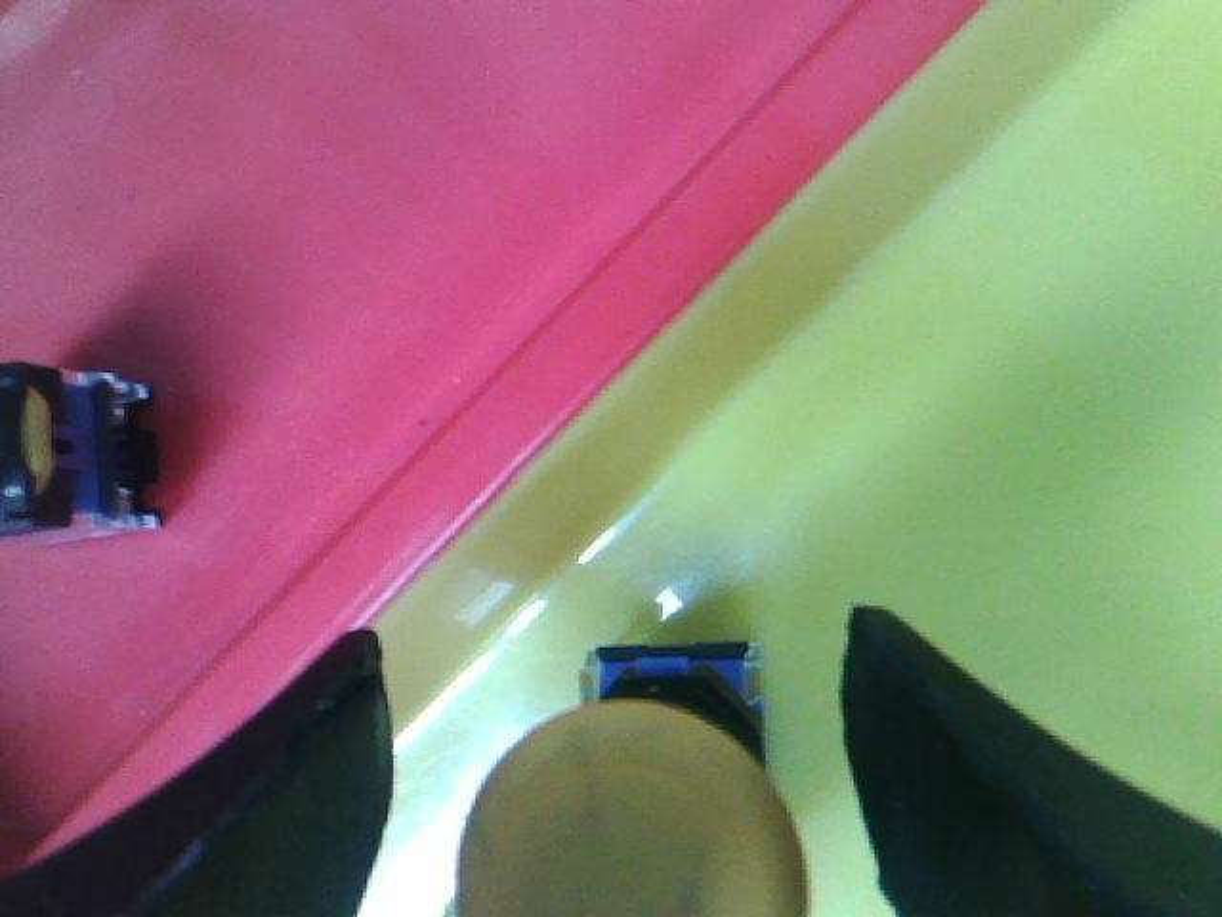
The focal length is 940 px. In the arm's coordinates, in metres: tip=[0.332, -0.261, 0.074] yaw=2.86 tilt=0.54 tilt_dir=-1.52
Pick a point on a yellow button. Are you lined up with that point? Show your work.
Yellow button: at (634, 812)
Spot straight below the gripper: (629, 695)
Gap right in the image ≈ 0.004 m
Gap up in the image ≈ -0.010 m
Image right, in the arm's axes = (cos(yaw), sin(yaw)) = (cos(2.86), sin(2.86)) = (-0.961, 0.278)
Image up, in the arm's axes = (-sin(yaw), cos(yaw)) = (-0.278, -0.961)
Move = gap right × image right + gap up × image up = 0.004 × (-0.961, 0.278) + (-0.010) × (-0.278, -0.961) = (-0.001, 0.011) m
Goal = tip + move = (0.332, -0.261) + (-0.001, 0.011) = (0.331, -0.250) m
Length of the move = √((-0.001)² + 0.011²) = 0.011 m
Lined up (within 0.02 m)? 0.011 < 0.02, so yes
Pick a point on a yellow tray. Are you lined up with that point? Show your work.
Yellow tray: at (993, 383)
Spot straight below the gripper: (629, 695)
Gap right in the image ≈ 0.056 m
Gap up in the image ≈ 0.046 m
Image right, in the arm's axes = (cos(yaw), sin(yaw)) = (cos(2.86), sin(2.86)) = (-0.961, 0.278)
Image up, in the arm's axes = (-sin(yaw), cos(yaw)) = (-0.278, -0.961)
Move = gap right × image right + gap up × image up = 0.056 × (-0.961, 0.278) + 0.046 × (-0.278, -0.961) = (-0.067, -0.029) m
Goal = tip + move = (0.332, -0.261) + (-0.067, -0.029) = (0.265, -0.290) m
Length of the move = √((-0.067)² + (-0.029)²) = 0.073 m
Lined up (within 0.02 m)? 0.073 ≥ 0.02, so no
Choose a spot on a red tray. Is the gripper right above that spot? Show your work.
Red tray: at (384, 230)
Spot straight below the gripper: (629, 695)
Gap right in the image ≈ -0.057 m
Gap up in the image ≈ 0.085 m
Image right, in the arm's axes = (cos(yaw), sin(yaw)) = (cos(2.86), sin(2.86)) = (-0.961, 0.278)
Image up, in the arm's axes = (-sin(yaw), cos(yaw)) = (-0.278, -0.961)
Move = gap right × image right + gap up × image up = -0.057 × (-0.961, 0.278) + 0.085 × (-0.278, -0.961) = (0.031, -0.098) m
Goal = tip + move = (0.332, -0.261) + (0.031, -0.098) = (0.363, -0.359) m
Length of the move = √(0.031² + (-0.098)²) = 0.103 m
Lined up (within 0.02 m)? 0.103 ≥ 0.02, so no
